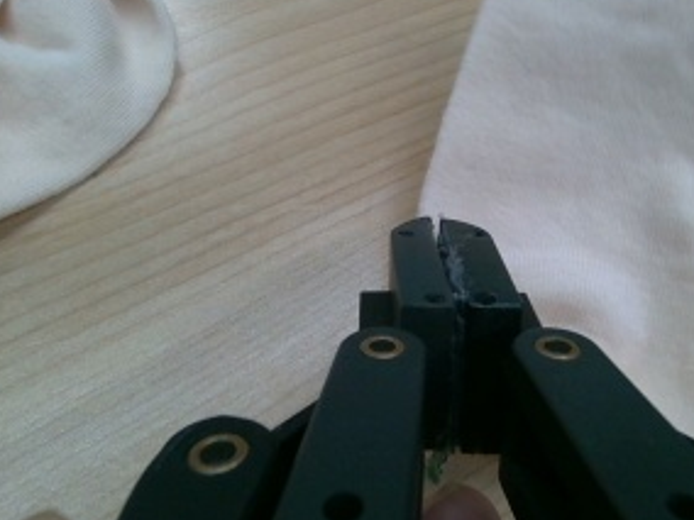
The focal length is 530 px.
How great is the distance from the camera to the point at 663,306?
4.45 inches

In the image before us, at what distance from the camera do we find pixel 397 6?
17.8 cm

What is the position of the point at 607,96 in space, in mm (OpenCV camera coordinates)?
(64, -40, 125)

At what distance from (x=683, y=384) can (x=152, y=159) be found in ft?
0.424

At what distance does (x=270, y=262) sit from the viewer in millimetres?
121

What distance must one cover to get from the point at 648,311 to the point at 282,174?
9.2cm

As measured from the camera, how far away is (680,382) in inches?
4.12

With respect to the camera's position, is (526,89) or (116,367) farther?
(526,89)

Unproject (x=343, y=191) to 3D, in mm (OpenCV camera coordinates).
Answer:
(-1, -17, 135)

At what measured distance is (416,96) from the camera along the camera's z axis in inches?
6.16

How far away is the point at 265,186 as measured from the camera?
0.132 metres

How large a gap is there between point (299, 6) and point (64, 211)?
0.097 metres

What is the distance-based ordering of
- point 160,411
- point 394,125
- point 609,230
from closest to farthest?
1. point 160,411
2. point 609,230
3. point 394,125

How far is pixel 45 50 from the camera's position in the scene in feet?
0.429

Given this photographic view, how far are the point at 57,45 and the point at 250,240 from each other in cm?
6.7

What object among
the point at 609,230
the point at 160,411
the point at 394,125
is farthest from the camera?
the point at 394,125

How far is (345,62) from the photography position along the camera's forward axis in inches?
6.27

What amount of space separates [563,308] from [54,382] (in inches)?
4.01

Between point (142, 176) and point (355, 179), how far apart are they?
51 millimetres

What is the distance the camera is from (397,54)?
0.165 m

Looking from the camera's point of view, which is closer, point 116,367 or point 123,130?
point 116,367

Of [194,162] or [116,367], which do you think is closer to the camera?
[116,367]

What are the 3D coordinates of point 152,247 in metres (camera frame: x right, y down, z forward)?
(-0.042, -0.003, 0.119)
